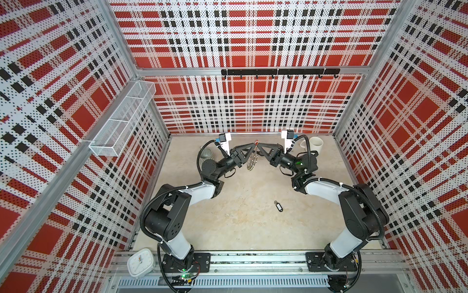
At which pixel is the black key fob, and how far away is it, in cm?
(277, 205), 90.9 cm
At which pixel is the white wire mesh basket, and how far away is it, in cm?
(139, 98), 82.2 cm
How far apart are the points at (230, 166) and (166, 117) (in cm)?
71.8
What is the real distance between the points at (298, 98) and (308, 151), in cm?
61.5
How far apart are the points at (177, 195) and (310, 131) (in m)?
1.05
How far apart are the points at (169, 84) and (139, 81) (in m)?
0.14
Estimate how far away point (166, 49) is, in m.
0.86
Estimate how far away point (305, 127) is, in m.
1.27
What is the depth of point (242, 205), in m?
0.92
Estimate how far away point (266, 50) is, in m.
0.86
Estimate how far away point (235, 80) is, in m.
0.99
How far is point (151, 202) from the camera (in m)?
0.46
